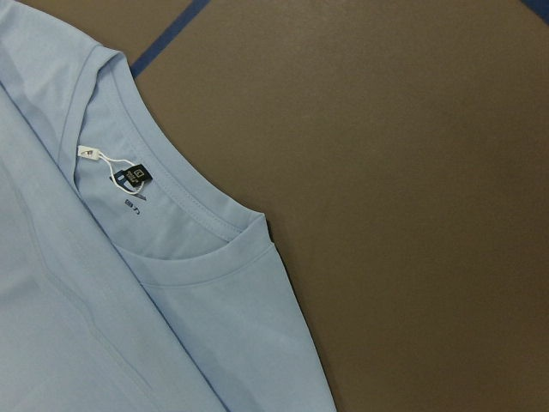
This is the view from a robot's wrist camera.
viewer distance to the surface at (248, 355): 0.24m
viewer distance to the surface at (37, 81): 0.31m
the surface at (141, 215) camera distance: 0.27m
the surface at (48, 200) ↔ the surface at (37, 81) distance: 0.09m
estimated 3D distance, the surface at (182, 227) to the surface at (248, 355): 0.09m
the surface at (48, 200) depth value: 0.30m
